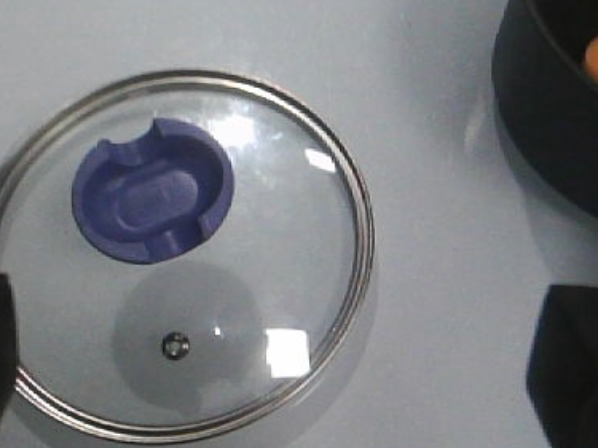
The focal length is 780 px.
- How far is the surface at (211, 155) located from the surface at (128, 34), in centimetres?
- About 12.6 cm, straight-line.
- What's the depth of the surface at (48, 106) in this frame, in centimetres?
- Approximately 37.5 cm.
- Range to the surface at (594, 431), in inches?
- Roughly 3.8 in from the viewpoint.
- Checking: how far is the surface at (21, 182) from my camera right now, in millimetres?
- The surface at (21, 182) sits about 359 mm away.
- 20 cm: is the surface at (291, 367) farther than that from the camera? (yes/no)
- yes
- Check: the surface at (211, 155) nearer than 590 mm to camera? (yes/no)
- yes
